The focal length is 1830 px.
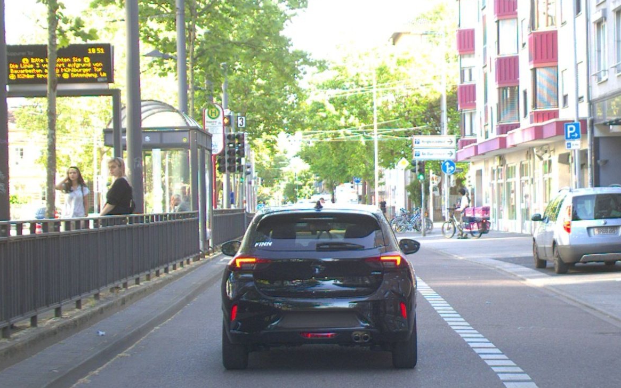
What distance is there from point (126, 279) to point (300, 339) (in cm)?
749

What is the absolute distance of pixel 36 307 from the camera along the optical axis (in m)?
15.9

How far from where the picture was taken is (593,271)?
3463 centimetres

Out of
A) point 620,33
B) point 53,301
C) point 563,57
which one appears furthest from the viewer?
point 563,57

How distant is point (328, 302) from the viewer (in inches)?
589

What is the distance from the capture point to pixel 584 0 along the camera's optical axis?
199ft

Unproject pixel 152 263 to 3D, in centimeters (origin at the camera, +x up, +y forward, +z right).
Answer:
(-94, 2487, -215)

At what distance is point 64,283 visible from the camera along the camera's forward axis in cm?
1736

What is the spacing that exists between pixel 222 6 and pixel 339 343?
30.8m

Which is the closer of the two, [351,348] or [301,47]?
[351,348]

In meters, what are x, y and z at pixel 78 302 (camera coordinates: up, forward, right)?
(-1.07, 18.14, -2.30)

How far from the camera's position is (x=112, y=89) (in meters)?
27.4

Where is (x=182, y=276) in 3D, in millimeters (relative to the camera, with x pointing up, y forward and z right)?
(-1313, 29419, -2064)

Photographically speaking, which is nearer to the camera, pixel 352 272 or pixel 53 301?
pixel 352 272

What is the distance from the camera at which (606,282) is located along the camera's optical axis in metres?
33.0

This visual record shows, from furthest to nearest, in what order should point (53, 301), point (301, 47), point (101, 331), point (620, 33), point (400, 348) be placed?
point (620, 33), point (301, 47), point (101, 331), point (53, 301), point (400, 348)

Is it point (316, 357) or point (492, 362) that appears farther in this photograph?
point (492, 362)

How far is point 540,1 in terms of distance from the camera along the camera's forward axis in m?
72.2

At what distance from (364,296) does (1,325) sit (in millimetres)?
2938

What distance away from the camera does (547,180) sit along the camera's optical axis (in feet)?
232

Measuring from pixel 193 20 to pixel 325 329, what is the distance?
29021mm

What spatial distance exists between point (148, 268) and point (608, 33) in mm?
33855

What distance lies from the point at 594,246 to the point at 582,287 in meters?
2.27
